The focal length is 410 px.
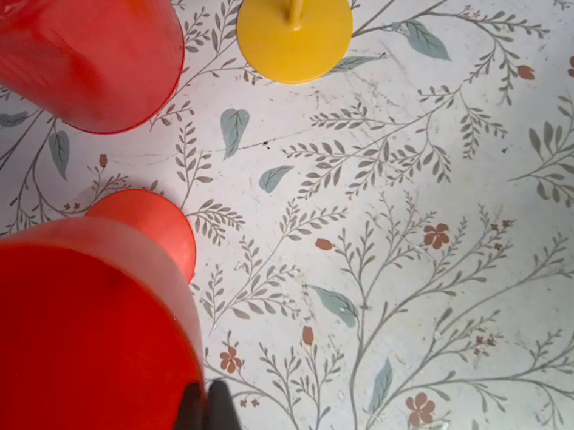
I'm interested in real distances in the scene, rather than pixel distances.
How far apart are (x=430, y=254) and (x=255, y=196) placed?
10.6 centimetres

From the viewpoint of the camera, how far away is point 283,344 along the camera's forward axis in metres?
0.25

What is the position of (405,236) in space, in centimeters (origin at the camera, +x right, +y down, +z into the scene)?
(6.6, 1.0, 26.2)

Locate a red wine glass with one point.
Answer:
(11, 387)

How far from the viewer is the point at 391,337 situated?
258mm

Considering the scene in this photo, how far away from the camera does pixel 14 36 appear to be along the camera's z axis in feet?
0.41

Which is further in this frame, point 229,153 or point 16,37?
point 229,153

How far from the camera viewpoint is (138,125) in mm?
254

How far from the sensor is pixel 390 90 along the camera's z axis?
26.8cm

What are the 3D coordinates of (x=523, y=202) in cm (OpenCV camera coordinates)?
(13.1, -0.9, 26.8)

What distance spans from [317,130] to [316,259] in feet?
0.25

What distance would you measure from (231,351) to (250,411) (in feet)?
0.11

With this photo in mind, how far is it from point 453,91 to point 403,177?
0.195 ft

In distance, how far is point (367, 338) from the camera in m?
0.26

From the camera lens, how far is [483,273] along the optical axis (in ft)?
0.87

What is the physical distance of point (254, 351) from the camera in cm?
25.1

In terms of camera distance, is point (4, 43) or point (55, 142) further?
point (55, 142)
